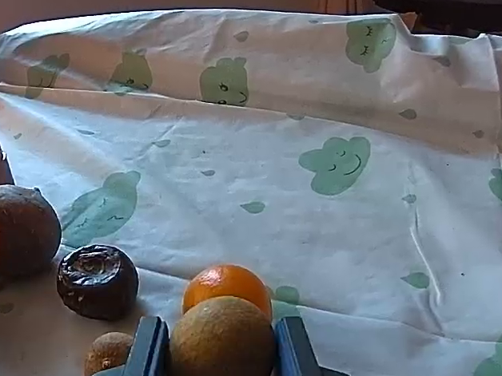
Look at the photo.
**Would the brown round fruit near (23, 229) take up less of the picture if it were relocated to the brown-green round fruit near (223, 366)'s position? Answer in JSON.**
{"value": "no"}

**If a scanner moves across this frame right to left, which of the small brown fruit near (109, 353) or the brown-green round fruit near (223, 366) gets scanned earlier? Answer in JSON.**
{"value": "the brown-green round fruit"}

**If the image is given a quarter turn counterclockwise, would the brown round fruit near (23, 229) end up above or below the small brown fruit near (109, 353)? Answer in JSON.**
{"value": "below"}

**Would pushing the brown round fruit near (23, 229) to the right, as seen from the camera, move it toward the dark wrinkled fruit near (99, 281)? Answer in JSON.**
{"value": "yes"}

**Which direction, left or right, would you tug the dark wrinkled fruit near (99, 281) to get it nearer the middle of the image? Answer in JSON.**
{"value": "right"}

